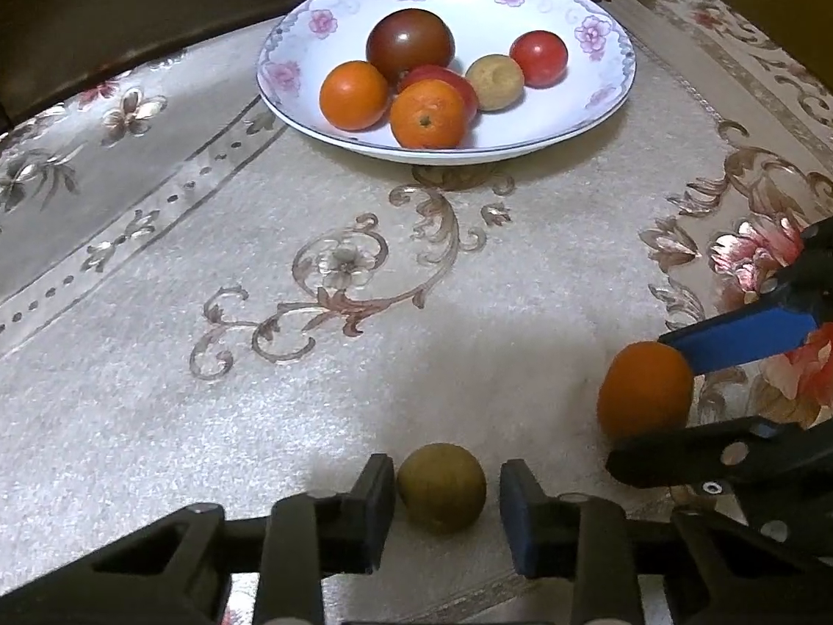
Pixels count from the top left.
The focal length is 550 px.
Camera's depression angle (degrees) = 59
